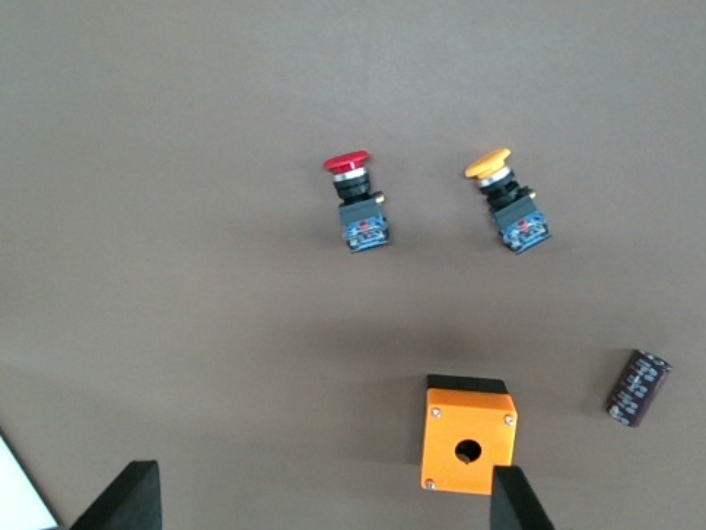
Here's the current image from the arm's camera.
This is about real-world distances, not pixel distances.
the point at (366,159) / the point at (671,158) distance	24.9 centimeters
the point at (668,265) to the point at (35,193) straight line	55.8 centimeters
the point at (668,265) z distance from camera	46.9 centimeters
depth reading for the point at (270,209)	49.3 centimeters
depth to the point at (671,158)	45.1 centimeters
estimated depth of the point at (13,165)	50.8 centimeters
depth to the point at (35,193)	51.1 centimeters
